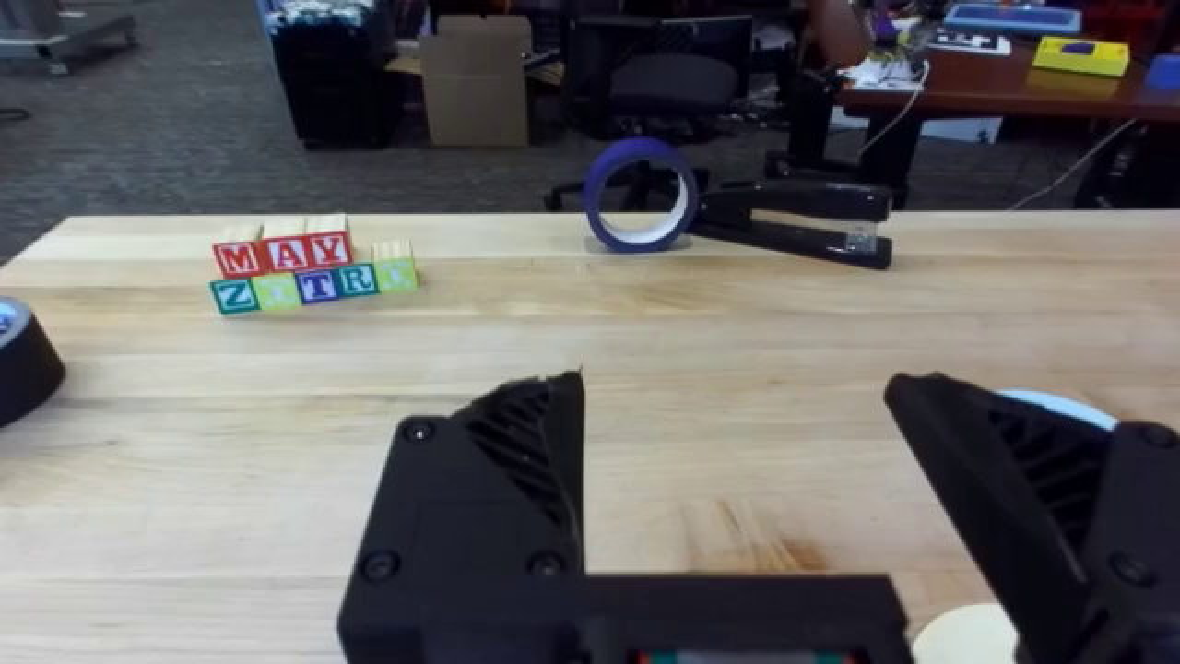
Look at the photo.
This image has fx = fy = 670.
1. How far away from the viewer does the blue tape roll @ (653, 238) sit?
23.4 in
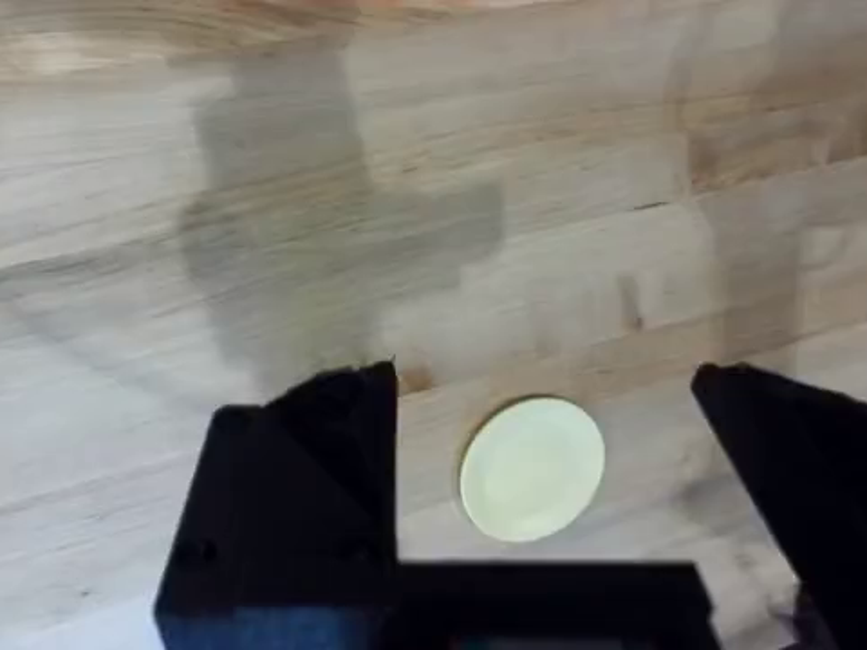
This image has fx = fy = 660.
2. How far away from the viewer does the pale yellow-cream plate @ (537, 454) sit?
19.0 in
